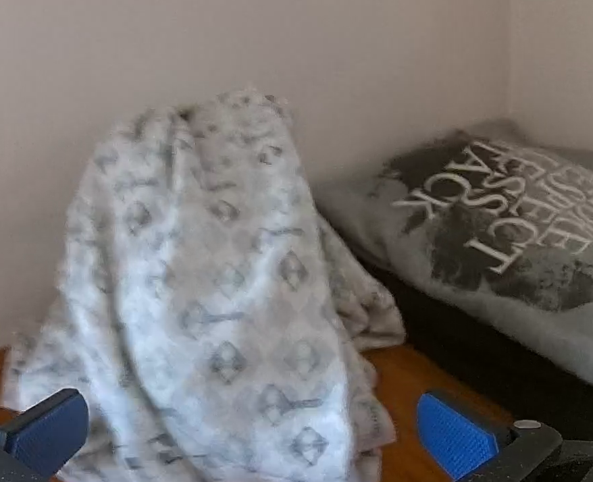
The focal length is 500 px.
The range from the camera to the spot at [85, 119] is 28 cm.
From the look of it, the crumpled patterned garment at [214, 314] is 16 cm from the camera.
In this image, the depth of the spot at [289, 171] is roughly 20 cm.
From the viewpoint of this photo, the spot at [315, 337] is 16 cm away.
The estimated depth of the spot at [98, 387] from the camera is 16 cm.
